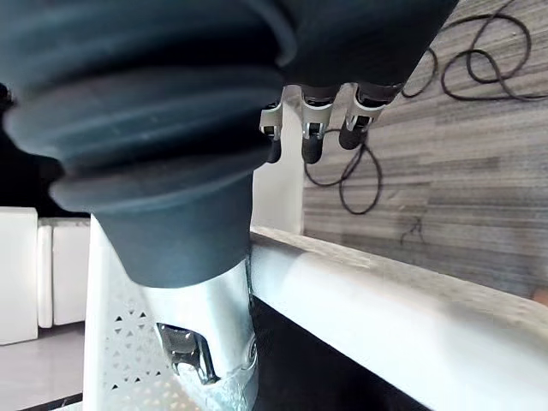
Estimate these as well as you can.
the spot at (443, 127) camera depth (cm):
53.9
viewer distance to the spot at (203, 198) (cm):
6.3
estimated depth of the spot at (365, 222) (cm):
66.8
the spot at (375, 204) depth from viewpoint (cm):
64.8
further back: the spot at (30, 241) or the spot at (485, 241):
spot at (485, 241)
